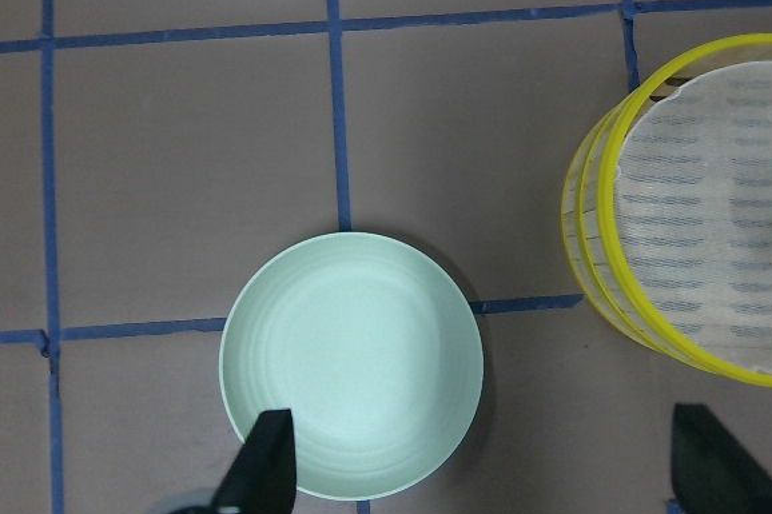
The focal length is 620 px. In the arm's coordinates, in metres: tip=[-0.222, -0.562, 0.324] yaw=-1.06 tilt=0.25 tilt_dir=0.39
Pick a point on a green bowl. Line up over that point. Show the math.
Green bowl: pixel (351, 333)
Where the gripper would land: (439, 330)
Offset right in the image ≈ -0.069 m
Offset up in the image ≈ 0.000 m
Image right, in the arm's axes = (cos(yaw), sin(yaw)) = (cos(-1.06), sin(-1.06)) = (0.489, -0.872)
Image up, in the arm's axes = (-sin(yaw), cos(yaw)) = (0.872, 0.489)
Move = offset right × image right + offset up × image up = -0.069 × (0.489, -0.872) + 0.000 × (0.872, 0.489) = (-0.034, 0.060) m
Target = tip + move = (-0.222, -0.562) + (-0.034, 0.060) = (-0.256, -0.502) m
Distance to move = √((-0.034)² + 0.060²) = 0.069 m
Lined up to begin with (within 0.02 m)? 0.069 ≥ 0.02, so no
